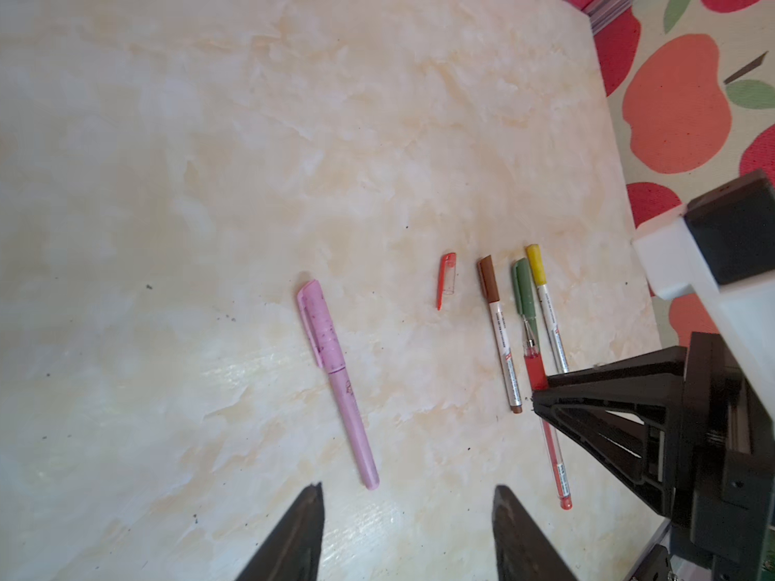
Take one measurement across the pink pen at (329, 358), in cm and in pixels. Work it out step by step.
Physical size ≈ 13.9 cm
Opposite edges: (304, 282), (373, 489)
Size in the image = √((373 − 304)² + (489 − 282)²) = 218 px
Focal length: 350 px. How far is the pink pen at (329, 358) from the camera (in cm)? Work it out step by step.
Distance = focal length × physical size / size in the image = 350 × 13.9 / 218 = 22.3 cm
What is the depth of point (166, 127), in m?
0.20
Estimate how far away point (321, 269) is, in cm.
24.5
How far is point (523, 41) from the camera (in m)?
0.44
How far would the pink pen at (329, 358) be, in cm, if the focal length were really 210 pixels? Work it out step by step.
Distance = focal length × physical size / size in the image = 210 × 13.9 / 218 = 13.4 cm
